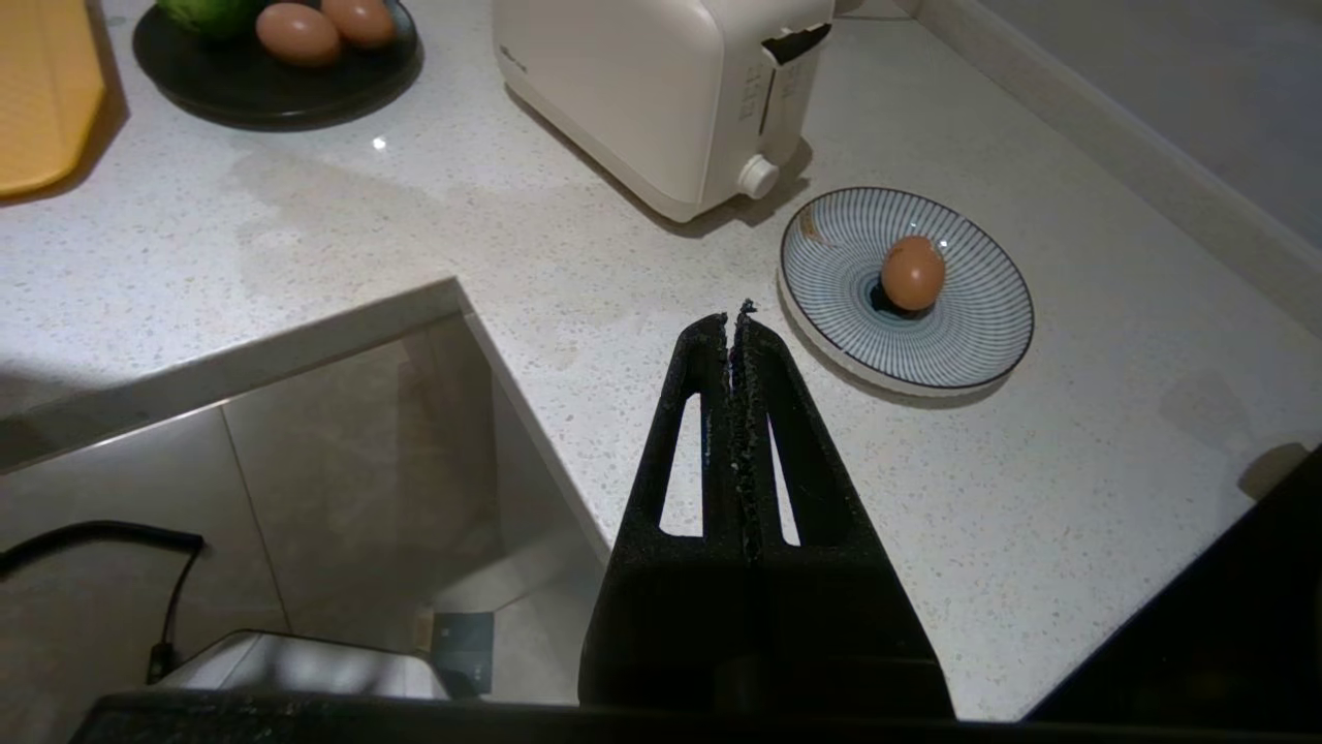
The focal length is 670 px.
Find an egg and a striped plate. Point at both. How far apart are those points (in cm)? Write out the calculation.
Egg: at (914, 273), depth ≈ 44.6 cm
Striped plate: at (961, 341), depth ≈ 46.4 cm
Gap in the image plane ≈ 5.9 cm
Depth gap = 46.4 - 44.6 = 1.8 cm
Straight-line distance = √(gap in the image plane² + depth gap²) = √(5.9² + 1.8²) = 6.2 cm
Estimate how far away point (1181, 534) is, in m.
0.417
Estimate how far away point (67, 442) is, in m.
0.378
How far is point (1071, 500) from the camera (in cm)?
41.8
